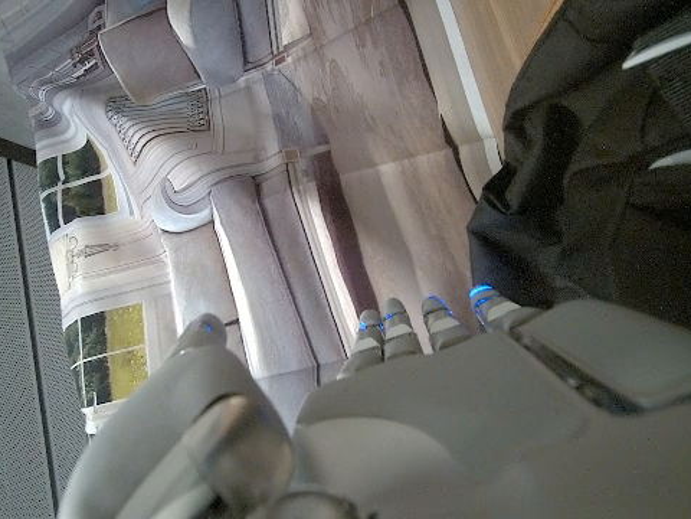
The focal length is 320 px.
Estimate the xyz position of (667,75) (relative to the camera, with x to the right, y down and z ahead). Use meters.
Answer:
(0.116, -0.061, 0.131)

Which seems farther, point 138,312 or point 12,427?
point 12,427

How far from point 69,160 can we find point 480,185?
82.0 cm

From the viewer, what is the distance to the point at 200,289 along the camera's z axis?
528 mm

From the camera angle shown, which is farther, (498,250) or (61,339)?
(61,339)

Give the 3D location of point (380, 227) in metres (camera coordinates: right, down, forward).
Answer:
(0.044, -0.038, 0.425)

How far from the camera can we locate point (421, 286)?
1.314 feet

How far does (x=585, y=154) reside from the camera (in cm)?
18.8

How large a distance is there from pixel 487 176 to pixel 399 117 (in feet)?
0.493

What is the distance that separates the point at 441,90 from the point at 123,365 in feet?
2.209

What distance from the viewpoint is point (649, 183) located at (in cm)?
14.9

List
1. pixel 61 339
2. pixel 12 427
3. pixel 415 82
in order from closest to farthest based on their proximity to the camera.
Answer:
pixel 415 82
pixel 12 427
pixel 61 339

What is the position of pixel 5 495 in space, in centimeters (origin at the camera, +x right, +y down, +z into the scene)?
(-107.7, 68.5, 88.0)

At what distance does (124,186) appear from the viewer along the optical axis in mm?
612

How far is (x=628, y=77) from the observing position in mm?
163

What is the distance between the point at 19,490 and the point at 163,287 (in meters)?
1.019

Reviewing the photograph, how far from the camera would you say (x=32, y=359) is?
3.418 ft

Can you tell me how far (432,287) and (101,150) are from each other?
699mm

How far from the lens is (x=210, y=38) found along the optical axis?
0.552 meters

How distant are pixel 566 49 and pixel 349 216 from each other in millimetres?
284

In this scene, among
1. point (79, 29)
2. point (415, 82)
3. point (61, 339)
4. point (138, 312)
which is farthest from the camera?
point (61, 339)

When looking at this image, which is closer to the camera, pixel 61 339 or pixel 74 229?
pixel 74 229

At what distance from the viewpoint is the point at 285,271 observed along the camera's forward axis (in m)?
0.448
